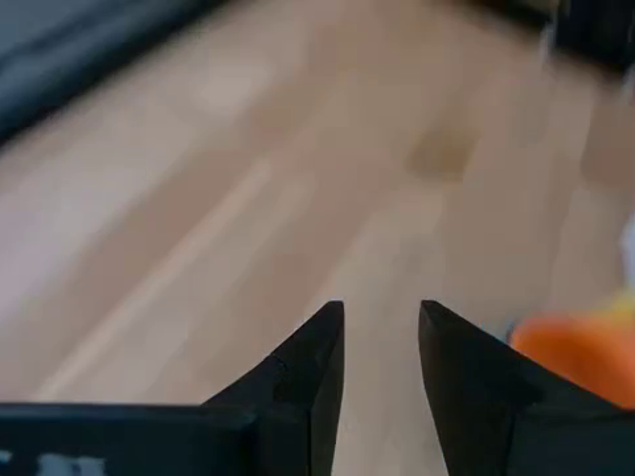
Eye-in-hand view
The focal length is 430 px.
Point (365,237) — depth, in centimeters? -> 30.8 centimeters, roughly.
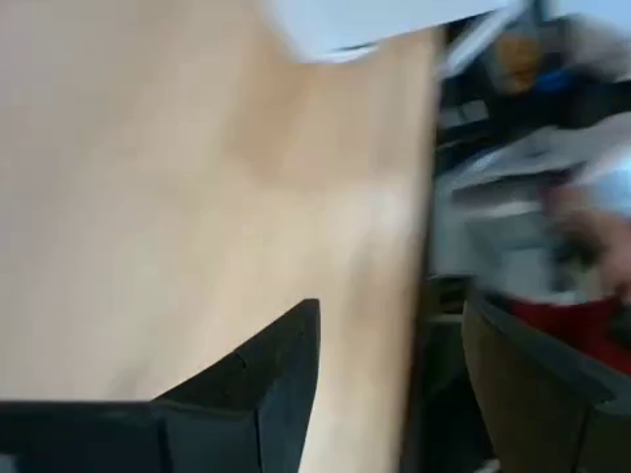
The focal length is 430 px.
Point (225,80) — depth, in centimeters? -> 24.4 centimeters, roughly.
